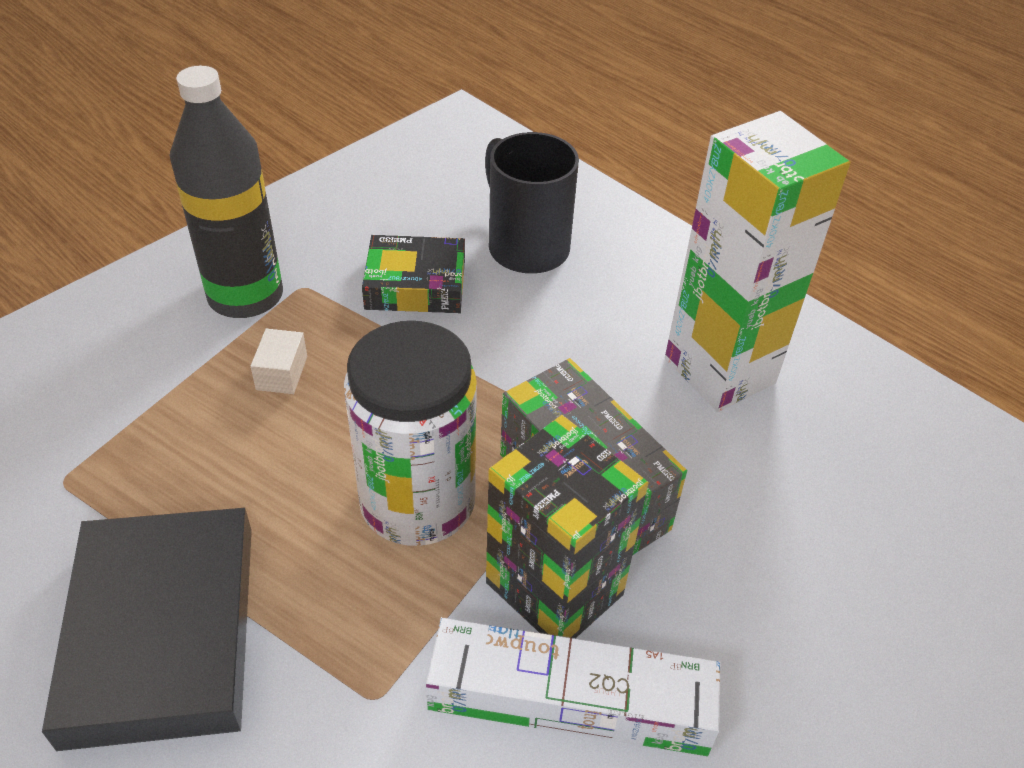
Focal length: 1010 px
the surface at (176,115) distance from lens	237 centimetres
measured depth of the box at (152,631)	65 centimetres
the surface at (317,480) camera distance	77 centimetres
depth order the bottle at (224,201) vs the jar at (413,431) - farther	the bottle
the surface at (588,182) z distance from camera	103 centimetres
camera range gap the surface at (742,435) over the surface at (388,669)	15 centimetres
